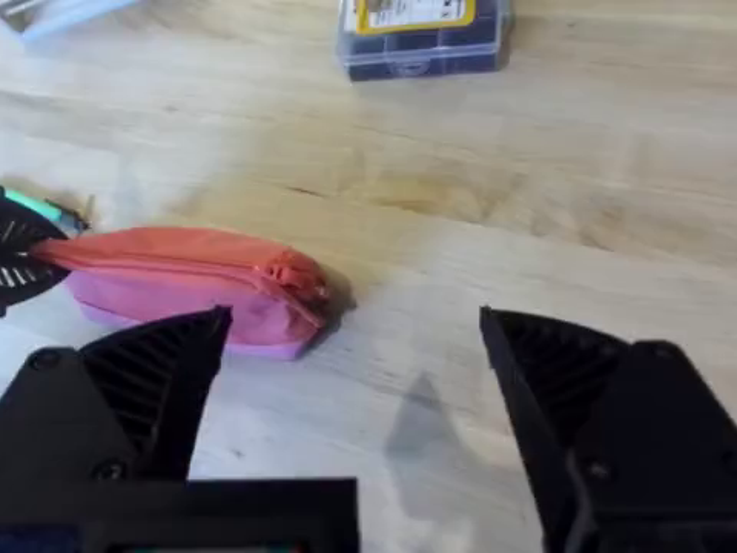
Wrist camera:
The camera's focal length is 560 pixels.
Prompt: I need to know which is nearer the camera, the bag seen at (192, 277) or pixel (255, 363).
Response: bag seen at (192, 277)

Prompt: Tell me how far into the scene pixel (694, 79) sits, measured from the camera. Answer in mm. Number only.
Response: 405

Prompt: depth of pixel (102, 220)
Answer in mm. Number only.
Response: 515

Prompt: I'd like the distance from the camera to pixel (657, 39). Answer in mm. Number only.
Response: 421

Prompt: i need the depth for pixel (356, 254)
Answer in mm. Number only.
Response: 436

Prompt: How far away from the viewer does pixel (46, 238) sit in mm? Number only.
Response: 403

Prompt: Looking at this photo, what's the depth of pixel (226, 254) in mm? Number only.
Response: 372

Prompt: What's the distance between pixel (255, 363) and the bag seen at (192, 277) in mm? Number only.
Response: 98

